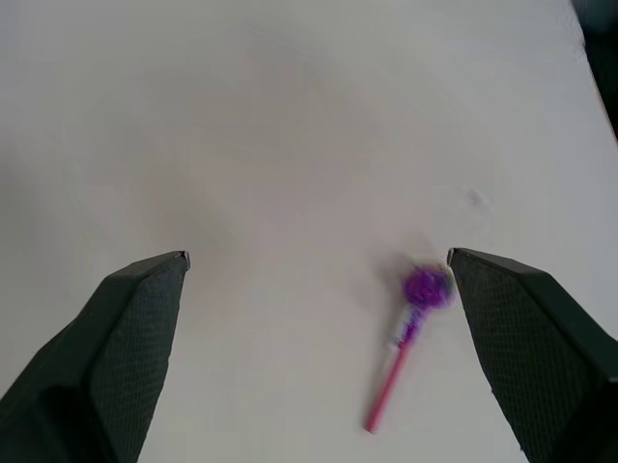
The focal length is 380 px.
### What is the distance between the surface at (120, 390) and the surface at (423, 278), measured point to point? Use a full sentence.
A string stretched from the surface at (120, 390) to the surface at (423, 278) would measure 19.2 cm.

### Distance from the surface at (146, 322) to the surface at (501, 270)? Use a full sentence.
The surface at (501, 270) and the surface at (146, 322) are 7.3 cm apart.

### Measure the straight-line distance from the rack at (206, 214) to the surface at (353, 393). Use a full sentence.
The camera can't see the rack from here.

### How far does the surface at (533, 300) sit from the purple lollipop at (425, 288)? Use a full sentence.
The actual distance between the purple lollipop at (425, 288) and the surface at (533, 300) is close to 15.9 cm.

